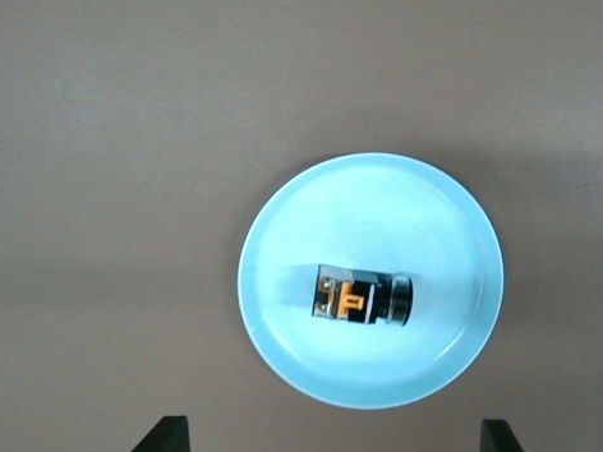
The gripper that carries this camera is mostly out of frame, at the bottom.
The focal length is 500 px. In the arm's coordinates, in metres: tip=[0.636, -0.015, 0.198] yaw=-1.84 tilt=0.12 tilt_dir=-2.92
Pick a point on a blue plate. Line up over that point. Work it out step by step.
Blue plate: pixel (368, 211)
Spot straight below the gripper: (335, 303)
Offset right in the image ≈ 0.024 m
Offset up in the image ≈ 0.059 m
Image right, in the arm's axes = (cos(yaw), sin(yaw)) = (cos(-1.84), sin(-1.84)) = (-0.266, -0.964)
Image up, in the arm's axes = (-sin(yaw), cos(yaw)) = (0.964, -0.266)
Move = offset right × image right + offset up × image up = 0.024 × (-0.266, -0.964) + 0.059 × (0.964, -0.266) = (0.050, -0.039) m
Goal = tip + move = (0.636, -0.015) + (0.050, -0.039) = (0.686, -0.054) m
Distance to move = √(0.050² + (-0.039)²) = 0.063 m
Lined up before the move (within 0.02 m)? 0.063 ≥ 0.02, so no
